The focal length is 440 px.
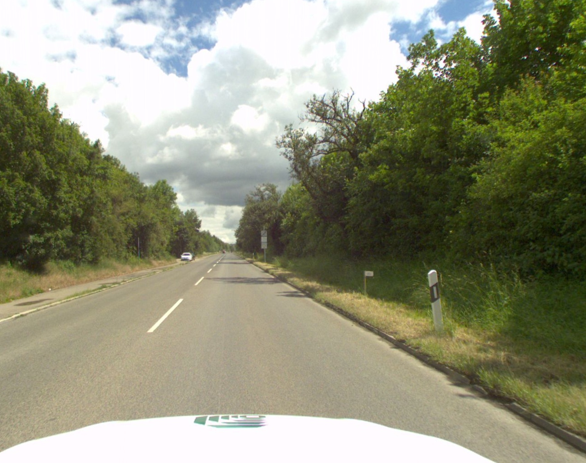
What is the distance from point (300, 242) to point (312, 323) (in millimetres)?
34414

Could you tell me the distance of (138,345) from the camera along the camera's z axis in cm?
676

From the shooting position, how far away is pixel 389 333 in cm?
790

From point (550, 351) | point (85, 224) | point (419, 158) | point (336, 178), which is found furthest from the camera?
point (85, 224)

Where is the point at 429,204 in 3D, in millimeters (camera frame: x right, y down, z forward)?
(4440, -889, 15868)

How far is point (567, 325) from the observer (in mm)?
7606

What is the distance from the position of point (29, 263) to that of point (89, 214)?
10039 mm

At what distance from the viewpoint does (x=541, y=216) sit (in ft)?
34.6

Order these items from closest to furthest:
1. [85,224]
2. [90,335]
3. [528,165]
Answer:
[90,335] < [528,165] < [85,224]

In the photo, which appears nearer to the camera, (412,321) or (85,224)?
(412,321)

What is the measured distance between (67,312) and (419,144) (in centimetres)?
1322

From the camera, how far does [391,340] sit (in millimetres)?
7628

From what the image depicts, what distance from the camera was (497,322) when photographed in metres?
8.70

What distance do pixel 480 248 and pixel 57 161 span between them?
18838mm

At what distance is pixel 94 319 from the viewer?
987 centimetres

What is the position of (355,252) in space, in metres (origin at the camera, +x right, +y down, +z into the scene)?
(3.02, 1.11, 23.47)

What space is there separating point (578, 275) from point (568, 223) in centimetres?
131

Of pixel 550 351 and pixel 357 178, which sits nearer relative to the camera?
pixel 550 351

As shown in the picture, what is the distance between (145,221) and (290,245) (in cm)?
1475

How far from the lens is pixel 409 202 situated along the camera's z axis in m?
17.5

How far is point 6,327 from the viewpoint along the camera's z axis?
9250 mm

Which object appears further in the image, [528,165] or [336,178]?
[336,178]

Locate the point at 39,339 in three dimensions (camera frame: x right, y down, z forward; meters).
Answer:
(-4.73, 1.98, 7.47)
